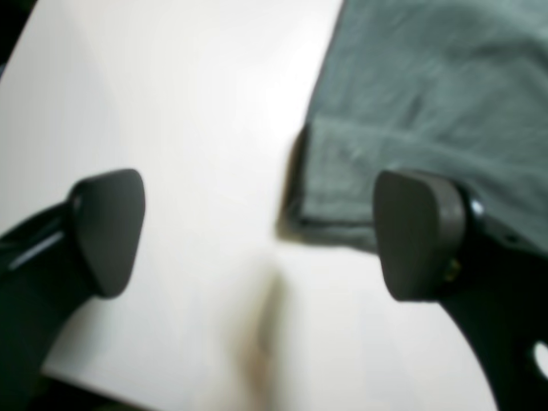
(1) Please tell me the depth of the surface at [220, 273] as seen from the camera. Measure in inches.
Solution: roughly 6.9 inches
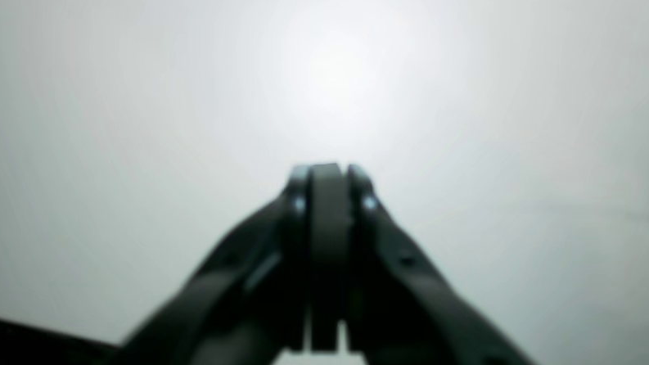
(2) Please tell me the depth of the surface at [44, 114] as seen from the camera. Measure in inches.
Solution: roughly 8.9 inches
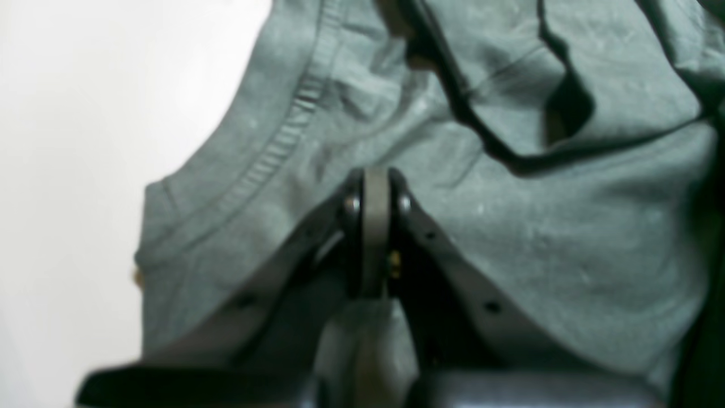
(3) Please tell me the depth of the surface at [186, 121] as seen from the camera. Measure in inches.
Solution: roughly 5.4 inches
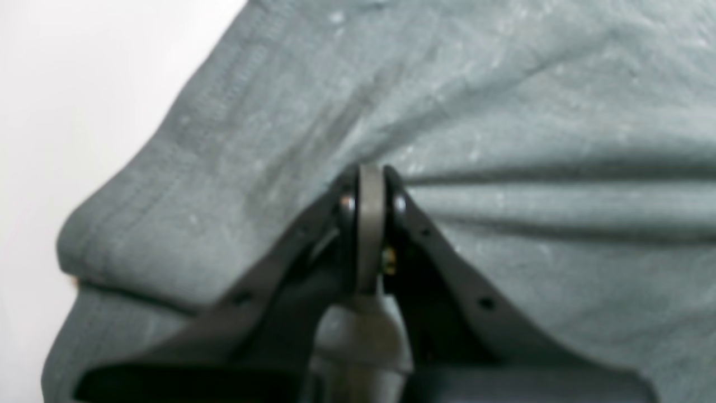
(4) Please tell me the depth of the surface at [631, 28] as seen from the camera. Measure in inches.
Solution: roughly 6.3 inches
